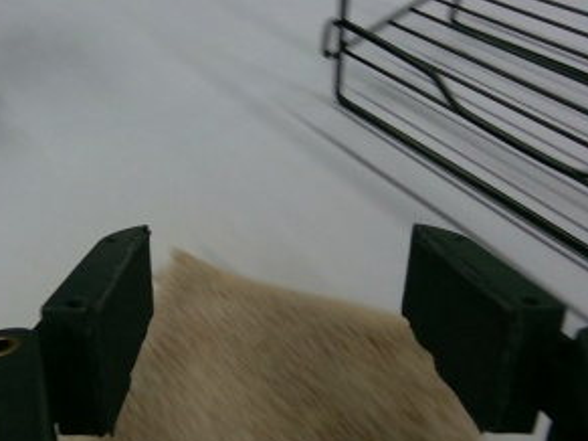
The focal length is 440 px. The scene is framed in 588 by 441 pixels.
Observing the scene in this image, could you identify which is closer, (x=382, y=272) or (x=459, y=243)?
(x=459, y=243)

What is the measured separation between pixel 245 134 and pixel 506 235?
13.6 centimetres

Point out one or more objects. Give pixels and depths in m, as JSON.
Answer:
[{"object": "towel", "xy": [289, 387], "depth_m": 0.157}]

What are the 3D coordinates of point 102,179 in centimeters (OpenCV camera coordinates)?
(-10.2, -2.2, 22.3)

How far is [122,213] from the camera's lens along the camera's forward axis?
8.24 inches

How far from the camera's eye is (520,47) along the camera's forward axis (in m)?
0.280

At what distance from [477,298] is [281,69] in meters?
0.229

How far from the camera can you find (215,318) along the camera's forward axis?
17.2 cm

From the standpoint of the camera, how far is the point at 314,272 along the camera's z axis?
0.628ft

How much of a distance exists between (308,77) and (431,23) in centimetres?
9.8

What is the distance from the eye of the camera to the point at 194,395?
0.153m

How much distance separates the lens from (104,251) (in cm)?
8.2

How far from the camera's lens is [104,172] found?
0.225 m

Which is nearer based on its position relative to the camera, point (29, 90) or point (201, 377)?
point (201, 377)

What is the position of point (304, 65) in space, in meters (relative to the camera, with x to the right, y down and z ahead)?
(0.006, -0.097, 0.279)

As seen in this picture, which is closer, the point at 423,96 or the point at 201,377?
the point at 201,377

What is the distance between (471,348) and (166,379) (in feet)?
0.376

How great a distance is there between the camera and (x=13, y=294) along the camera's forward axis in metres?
0.182
